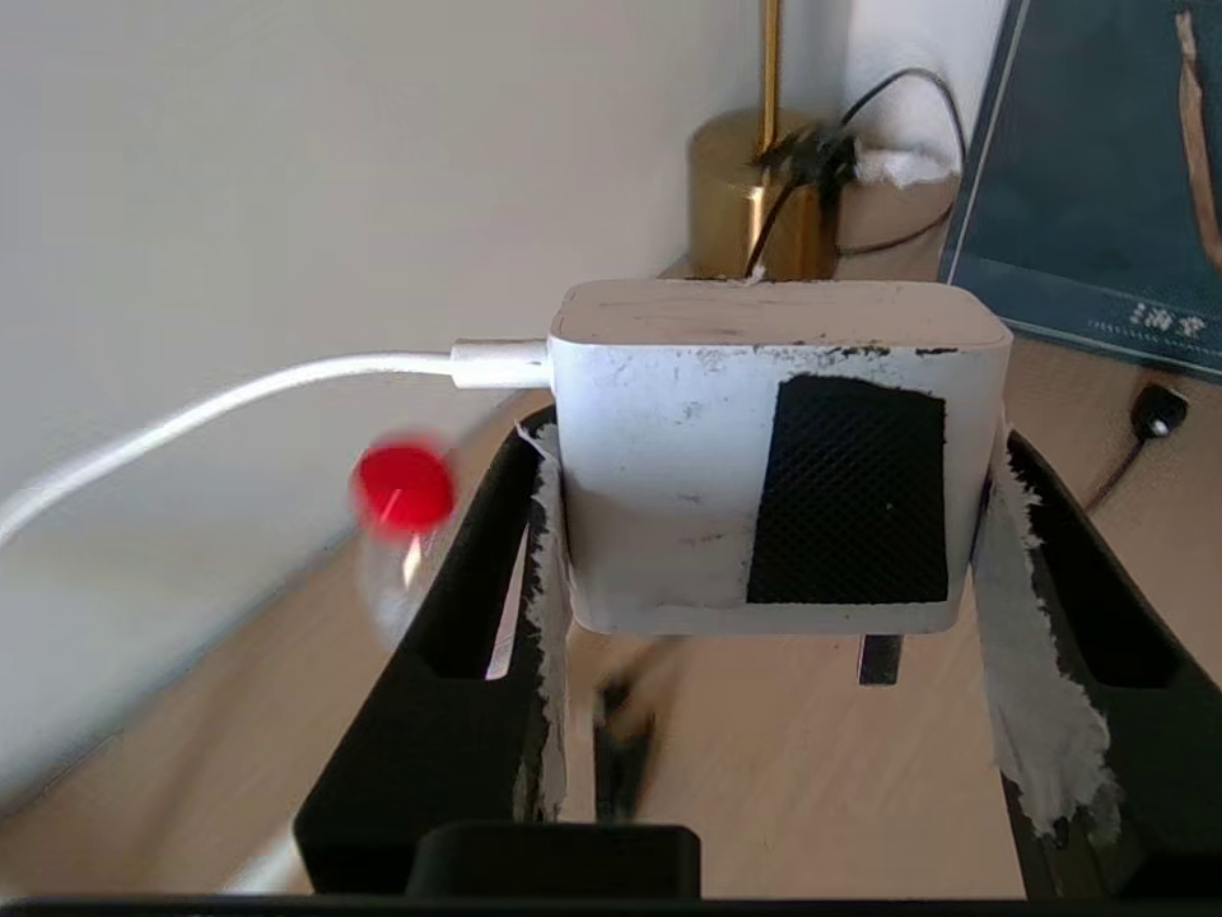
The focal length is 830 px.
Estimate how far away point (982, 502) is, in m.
0.12
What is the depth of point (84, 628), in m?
0.40
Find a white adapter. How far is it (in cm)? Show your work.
Location: (780, 405)
Endpoints: (562, 456), (989, 458)
Size in the image = √((989 − 562)² + (458 − 456)²) = 427 px
Physical size ≈ 5.8 cm
Distance from the camera = focal length × physical size / size in the image = 830 × 5.8 / 427 = 11.3 cm
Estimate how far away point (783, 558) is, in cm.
11.6
